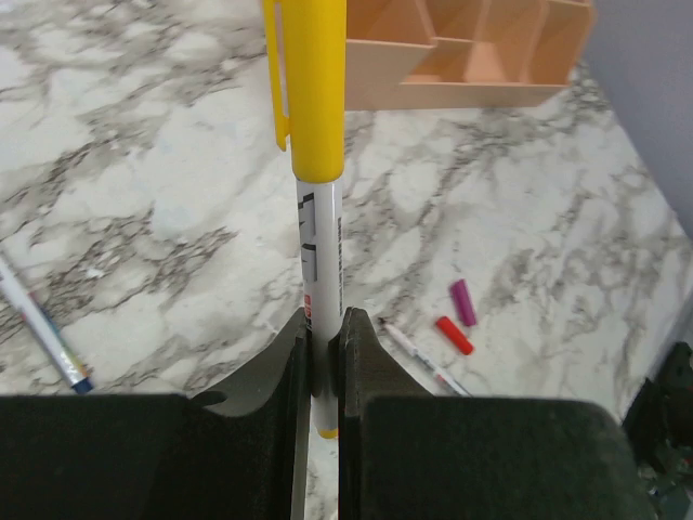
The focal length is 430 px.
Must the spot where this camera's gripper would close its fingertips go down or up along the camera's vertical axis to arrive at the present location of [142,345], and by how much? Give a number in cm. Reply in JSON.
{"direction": "down", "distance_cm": 3.0}

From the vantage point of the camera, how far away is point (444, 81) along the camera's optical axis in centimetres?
37.7

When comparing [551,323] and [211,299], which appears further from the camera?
[551,323]

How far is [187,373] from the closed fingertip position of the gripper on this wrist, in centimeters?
16.0

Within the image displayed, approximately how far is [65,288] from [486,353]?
328mm

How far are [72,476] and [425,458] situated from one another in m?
0.026

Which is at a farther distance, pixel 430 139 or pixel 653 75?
pixel 653 75

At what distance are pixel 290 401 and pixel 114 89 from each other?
0.289 meters

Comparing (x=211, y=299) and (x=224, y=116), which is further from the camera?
(x=224, y=116)

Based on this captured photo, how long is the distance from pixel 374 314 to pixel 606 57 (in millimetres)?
535

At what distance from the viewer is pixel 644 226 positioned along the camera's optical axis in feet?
1.827

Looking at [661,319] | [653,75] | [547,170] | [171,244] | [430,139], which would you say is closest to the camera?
[171,244]

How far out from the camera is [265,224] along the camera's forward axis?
1.031ft

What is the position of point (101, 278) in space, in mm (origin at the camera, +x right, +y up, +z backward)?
(-152, -8, -257)

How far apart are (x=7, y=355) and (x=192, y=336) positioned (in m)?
0.096

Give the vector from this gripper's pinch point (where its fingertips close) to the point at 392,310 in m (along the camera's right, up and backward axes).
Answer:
(0.041, -0.018, -0.199)

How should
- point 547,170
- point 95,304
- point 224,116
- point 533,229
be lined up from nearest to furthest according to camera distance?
point 95,304
point 224,116
point 533,229
point 547,170

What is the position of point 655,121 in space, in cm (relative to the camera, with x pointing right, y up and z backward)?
(42.6, 20.1, -58.7)

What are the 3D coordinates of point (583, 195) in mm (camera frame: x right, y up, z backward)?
(280, 84, -507)

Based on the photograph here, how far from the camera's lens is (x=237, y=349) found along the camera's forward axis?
0.934ft

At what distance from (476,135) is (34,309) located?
0.405m

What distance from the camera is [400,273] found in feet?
1.179

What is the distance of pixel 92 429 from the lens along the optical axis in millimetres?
33

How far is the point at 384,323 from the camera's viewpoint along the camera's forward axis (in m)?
0.336

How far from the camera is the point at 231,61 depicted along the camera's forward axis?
13.02 inches

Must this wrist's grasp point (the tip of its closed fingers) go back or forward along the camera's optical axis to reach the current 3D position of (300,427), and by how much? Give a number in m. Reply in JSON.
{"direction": "back", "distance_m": 0.045}

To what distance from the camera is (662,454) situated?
45.4cm
